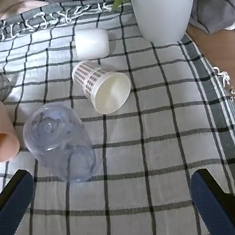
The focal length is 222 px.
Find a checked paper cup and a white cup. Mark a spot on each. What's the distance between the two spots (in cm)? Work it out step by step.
Checked paper cup: at (103, 87), depth ≈ 34.0 cm
White cup: at (92, 43), depth ≈ 42.7 cm
Offset across the image ≈ 10.1 cm
Depth offset = 42.7 - 34.0 = 8.7 cm
Straight-line distance = √(offset across the image² + depth offset²) = √(10.1² + 8.7²) = 13.3 cm
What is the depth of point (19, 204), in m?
0.090
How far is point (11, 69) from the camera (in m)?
0.500
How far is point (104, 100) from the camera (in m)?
0.359
